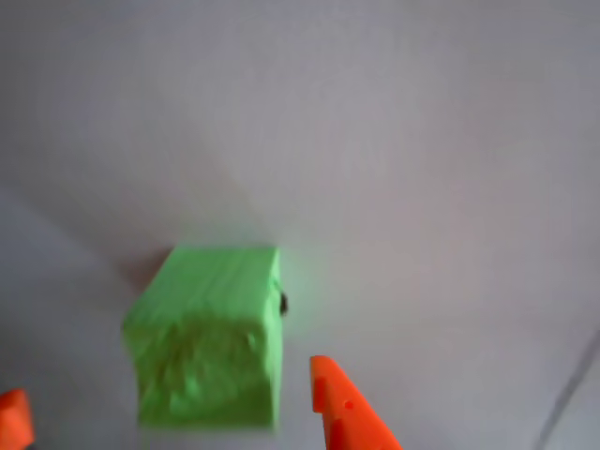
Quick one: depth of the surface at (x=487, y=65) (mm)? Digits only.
95

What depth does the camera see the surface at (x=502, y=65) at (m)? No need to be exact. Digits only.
0.09

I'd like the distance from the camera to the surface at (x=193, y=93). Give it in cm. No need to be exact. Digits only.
10

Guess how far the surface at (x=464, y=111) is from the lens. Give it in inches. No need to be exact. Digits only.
4

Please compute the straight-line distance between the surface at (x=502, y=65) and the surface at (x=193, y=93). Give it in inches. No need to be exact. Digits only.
4

